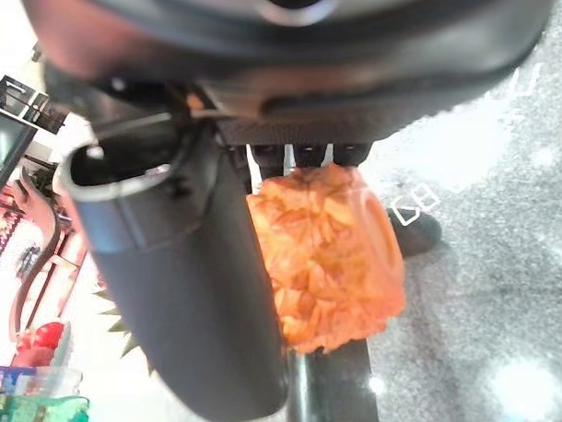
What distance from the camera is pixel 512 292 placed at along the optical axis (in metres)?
0.352

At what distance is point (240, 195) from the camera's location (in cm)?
6.2

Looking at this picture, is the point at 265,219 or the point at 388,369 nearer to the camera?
the point at 265,219

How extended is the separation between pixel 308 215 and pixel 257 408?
0.225 feet

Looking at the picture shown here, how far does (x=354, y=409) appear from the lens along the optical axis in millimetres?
153

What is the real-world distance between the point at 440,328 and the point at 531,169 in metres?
0.256

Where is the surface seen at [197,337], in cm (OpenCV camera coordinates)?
(-1.8, 2.8, 6.0)

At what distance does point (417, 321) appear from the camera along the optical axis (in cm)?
41.7

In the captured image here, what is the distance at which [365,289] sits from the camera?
111 millimetres

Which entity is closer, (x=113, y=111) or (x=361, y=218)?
(x=113, y=111)

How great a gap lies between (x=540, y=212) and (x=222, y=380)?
18.18 inches

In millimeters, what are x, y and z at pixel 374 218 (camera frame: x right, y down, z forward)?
(40, 3, 117)

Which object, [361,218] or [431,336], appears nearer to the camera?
[361,218]

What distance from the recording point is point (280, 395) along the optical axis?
81mm

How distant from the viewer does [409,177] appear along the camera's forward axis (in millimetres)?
508

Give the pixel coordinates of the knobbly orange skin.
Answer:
(325, 258)

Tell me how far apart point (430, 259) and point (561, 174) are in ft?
0.641

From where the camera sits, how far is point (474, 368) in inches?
13.84
